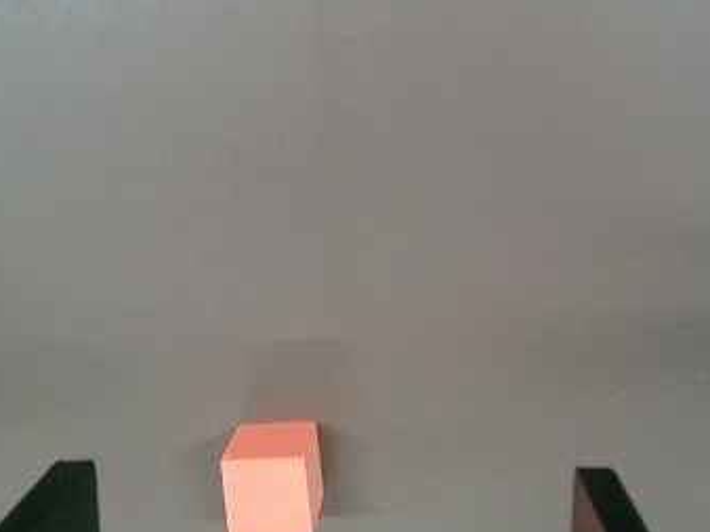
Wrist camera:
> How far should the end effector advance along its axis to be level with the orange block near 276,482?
15.3 inches
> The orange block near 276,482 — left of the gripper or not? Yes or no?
yes
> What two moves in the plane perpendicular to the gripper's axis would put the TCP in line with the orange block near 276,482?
left by 2.7 inches / down by 7.7 inches
